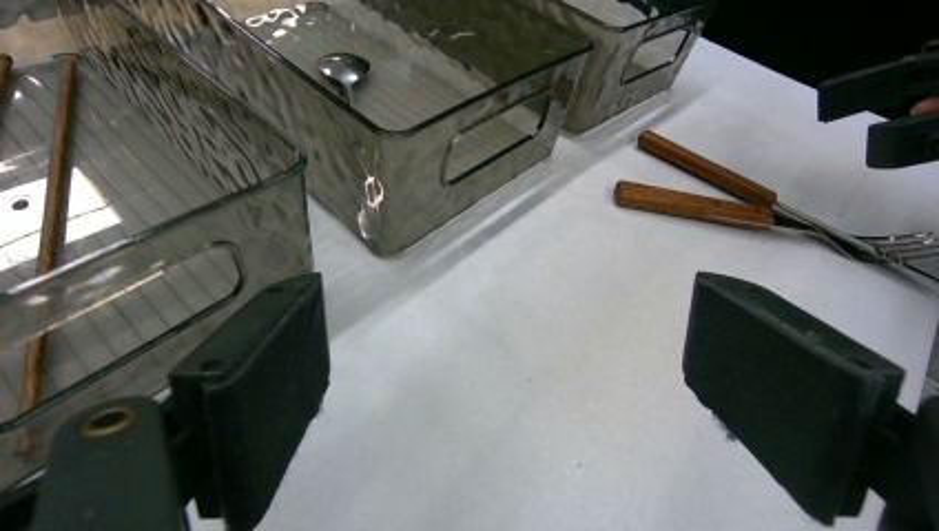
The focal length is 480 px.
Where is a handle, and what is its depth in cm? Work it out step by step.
Pixel: (636, 195)
Edges: (614, 192), (771, 219)
Apparent span = √((771 − 614)² + (219 − 192)²) = 159 px
Actual span ≈ 9.9 cm
Depth = focal length × actual span / apparent span = 480 × 9.9 / 159 = 29.9 cm
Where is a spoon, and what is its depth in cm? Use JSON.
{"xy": [339, 65], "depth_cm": 34.2}
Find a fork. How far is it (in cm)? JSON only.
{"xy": [878, 248], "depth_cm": 30.5}
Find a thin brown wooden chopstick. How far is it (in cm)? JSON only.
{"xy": [60, 169], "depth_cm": 24.0}
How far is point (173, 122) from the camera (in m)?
0.248
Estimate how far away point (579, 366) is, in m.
0.222
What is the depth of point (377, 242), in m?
0.236
